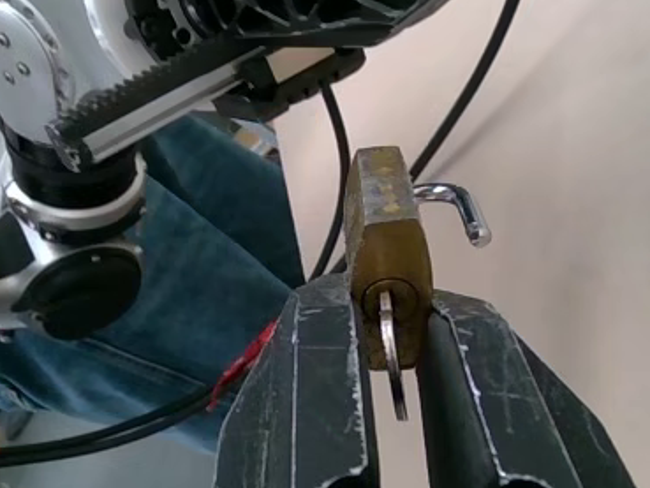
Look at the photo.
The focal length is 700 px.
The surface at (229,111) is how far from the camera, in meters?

0.173 meters

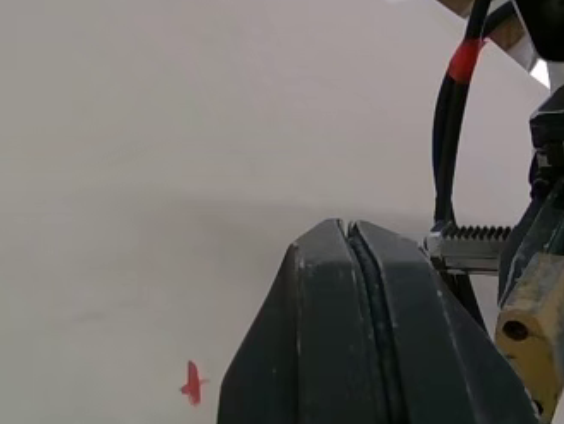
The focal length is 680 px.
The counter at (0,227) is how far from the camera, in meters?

0.221 meters

